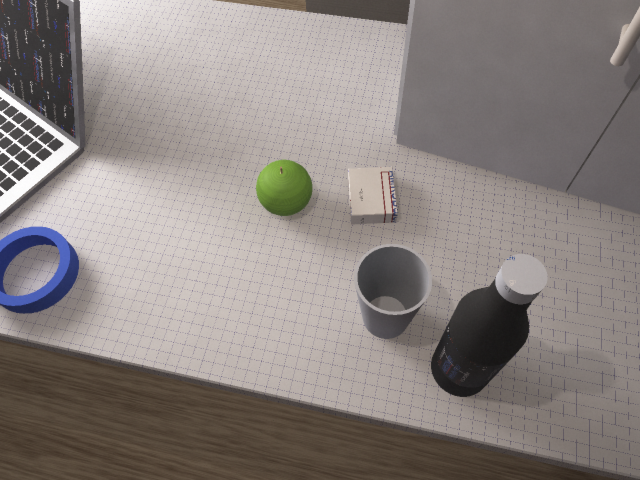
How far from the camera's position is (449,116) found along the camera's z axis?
2.070 ft

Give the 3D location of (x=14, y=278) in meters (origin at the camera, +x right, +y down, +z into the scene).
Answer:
(-0.354, 0.045, 0.640)

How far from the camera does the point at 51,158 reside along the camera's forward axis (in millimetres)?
706

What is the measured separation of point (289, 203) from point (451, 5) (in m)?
0.261

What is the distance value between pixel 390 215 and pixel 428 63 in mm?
171

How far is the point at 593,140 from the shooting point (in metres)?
0.579

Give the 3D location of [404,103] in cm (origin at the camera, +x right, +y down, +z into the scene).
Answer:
(9.8, -15.8, 64.1)

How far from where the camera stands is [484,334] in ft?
1.388

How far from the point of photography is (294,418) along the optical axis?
131.6 cm

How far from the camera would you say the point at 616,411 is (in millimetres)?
545

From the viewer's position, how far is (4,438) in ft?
4.329

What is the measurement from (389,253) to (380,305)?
8.8 centimetres

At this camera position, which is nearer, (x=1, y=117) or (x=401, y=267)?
(x=401, y=267)

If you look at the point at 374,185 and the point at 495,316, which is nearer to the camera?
the point at 495,316

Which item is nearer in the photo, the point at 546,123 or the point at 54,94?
the point at 546,123

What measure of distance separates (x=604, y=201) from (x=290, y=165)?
0.371 metres

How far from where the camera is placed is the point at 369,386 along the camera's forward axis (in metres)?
0.566
